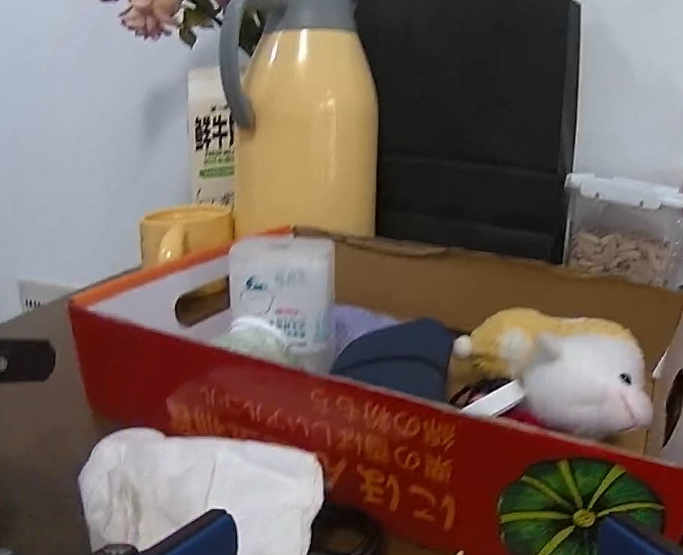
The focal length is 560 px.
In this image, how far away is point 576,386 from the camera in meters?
0.222

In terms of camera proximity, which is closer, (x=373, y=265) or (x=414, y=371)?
(x=414, y=371)

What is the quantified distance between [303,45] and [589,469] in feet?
1.431

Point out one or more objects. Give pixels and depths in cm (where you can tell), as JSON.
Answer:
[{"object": "red cardboard box", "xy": [419, 436], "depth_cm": 18.8}, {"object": "white tissue pack", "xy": [282, 286], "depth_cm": 33.4}, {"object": "crumpled white tissue", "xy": [195, 503]}, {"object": "yellow-and-white plush toy", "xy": [568, 368], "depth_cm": 22.6}]

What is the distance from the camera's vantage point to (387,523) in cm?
21.0

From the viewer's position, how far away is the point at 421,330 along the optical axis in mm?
319

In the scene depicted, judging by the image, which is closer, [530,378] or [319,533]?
[319,533]

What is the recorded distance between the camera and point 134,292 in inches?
13.45

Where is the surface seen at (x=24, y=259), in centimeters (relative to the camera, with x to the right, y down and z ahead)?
(-78.8, -8.0, 121.8)

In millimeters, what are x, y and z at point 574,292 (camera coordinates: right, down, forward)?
(162, 7, 365)

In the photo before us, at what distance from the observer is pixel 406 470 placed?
19.6 cm

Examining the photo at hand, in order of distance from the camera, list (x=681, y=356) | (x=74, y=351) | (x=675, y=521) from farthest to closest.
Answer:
(x=74, y=351) > (x=681, y=356) > (x=675, y=521)

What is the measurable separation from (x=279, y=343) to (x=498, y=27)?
39.5 centimetres

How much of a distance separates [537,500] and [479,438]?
0.100ft

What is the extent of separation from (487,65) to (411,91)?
8.9 cm

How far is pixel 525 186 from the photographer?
525 millimetres

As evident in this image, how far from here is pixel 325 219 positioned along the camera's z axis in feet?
1.667

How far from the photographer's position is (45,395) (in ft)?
1.125
